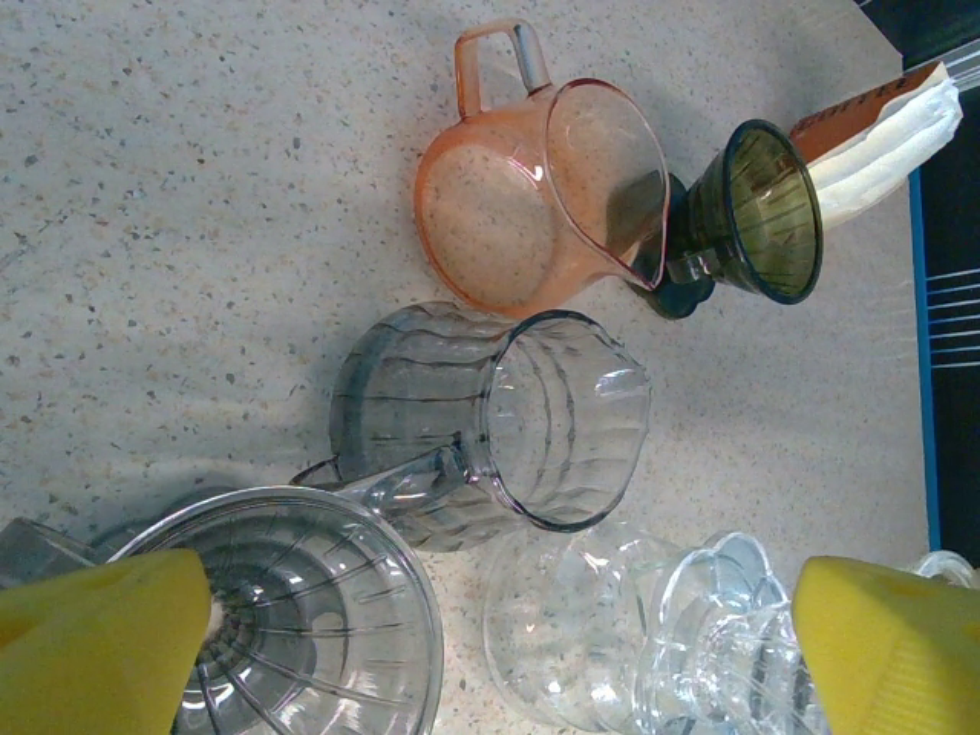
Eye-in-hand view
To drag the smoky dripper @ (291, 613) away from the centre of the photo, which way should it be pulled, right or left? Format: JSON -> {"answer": "left"}
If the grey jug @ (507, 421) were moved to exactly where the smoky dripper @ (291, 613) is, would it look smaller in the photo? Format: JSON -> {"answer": "no"}
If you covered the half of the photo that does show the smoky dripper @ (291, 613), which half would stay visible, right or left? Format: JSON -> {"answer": "right"}
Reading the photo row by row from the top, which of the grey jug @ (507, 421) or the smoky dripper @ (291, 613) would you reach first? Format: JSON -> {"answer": "the grey jug"}
